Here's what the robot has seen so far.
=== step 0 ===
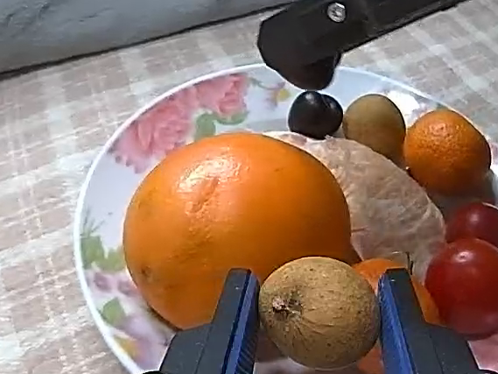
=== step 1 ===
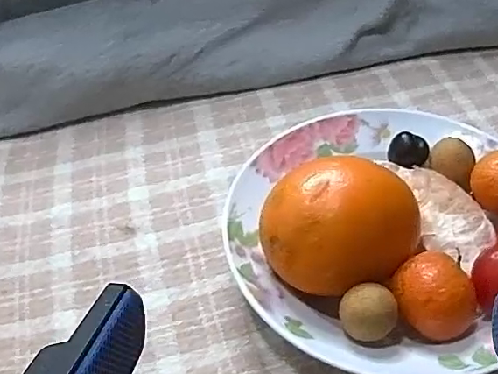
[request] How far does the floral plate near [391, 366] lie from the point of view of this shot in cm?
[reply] 19.9
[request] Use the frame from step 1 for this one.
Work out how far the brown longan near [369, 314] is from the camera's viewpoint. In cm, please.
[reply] 20.9
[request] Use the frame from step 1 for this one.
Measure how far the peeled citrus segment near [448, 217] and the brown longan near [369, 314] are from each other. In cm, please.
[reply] 7.8
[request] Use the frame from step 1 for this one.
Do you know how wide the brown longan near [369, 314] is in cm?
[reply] 2.4
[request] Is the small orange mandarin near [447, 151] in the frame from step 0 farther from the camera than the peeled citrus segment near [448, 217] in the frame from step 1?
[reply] No.
